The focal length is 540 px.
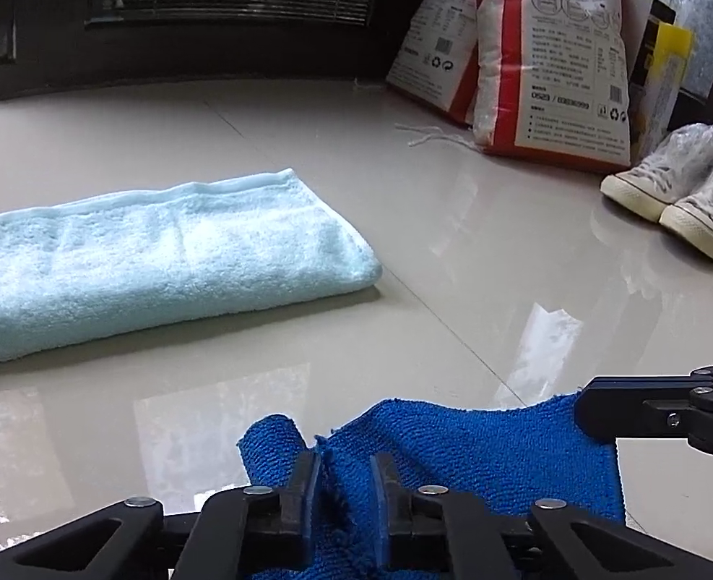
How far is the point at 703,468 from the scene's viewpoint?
0.854ft

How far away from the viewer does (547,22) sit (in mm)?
604

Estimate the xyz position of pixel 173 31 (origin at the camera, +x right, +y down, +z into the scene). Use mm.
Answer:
(-279, -405, 739)

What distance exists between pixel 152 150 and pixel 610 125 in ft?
1.861

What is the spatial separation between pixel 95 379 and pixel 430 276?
0.238 meters

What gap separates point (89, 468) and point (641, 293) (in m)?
0.437

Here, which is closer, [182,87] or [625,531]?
[625,531]

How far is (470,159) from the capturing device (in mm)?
643

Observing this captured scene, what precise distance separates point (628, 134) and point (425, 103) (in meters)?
0.320

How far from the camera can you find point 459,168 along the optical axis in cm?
60.3

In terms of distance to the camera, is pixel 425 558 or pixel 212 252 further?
pixel 212 252

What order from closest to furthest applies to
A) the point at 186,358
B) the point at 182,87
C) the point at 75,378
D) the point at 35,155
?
the point at 75,378
the point at 186,358
the point at 35,155
the point at 182,87

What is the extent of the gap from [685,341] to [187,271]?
14.73 inches

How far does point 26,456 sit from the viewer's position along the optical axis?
0.646 ft

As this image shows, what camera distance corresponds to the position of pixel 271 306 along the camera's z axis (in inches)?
12.55

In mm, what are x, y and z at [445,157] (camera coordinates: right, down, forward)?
(106, -160, 634)

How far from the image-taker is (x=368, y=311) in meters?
0.337

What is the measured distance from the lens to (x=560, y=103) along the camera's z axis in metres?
0.627

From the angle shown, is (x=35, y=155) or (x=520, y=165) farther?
(x=520, y=165)

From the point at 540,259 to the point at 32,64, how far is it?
28.81 inches

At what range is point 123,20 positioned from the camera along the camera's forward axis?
2.278ft

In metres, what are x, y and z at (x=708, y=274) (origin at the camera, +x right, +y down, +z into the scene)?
(0.387, -0.024, 0.507)

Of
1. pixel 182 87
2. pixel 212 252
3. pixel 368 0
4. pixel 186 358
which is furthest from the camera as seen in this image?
pixel 368 0
